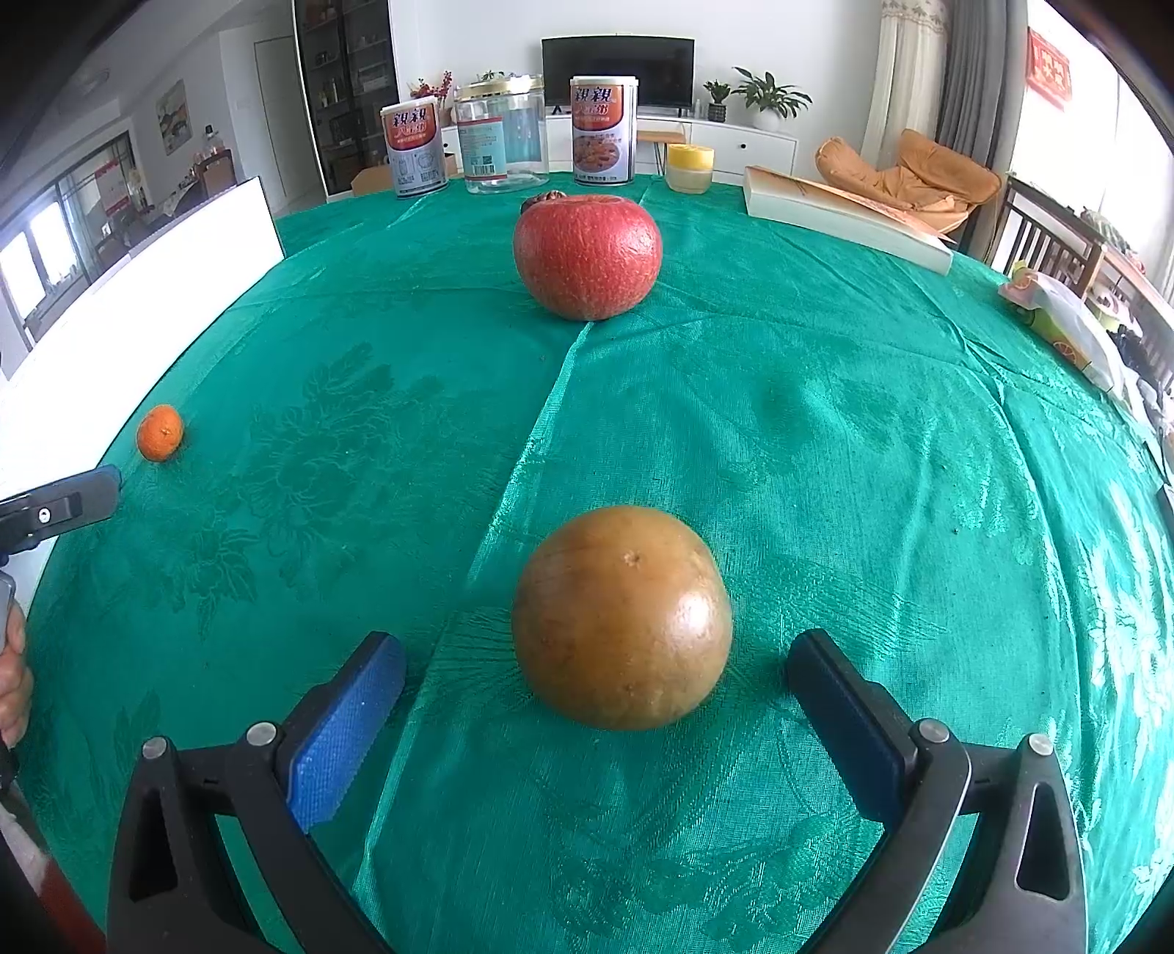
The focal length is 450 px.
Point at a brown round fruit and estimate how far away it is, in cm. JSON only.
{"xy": [622, 617], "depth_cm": 7.7}
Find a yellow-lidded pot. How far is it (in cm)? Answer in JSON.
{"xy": [690, 167], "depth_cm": 33.4}
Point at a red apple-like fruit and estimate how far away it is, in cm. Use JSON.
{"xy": [588, 257], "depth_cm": 16.7}
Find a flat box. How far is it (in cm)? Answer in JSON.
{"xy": [844, 213], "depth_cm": 28.8}
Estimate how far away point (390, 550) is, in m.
0.132
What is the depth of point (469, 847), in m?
0.082
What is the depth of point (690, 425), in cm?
16.1
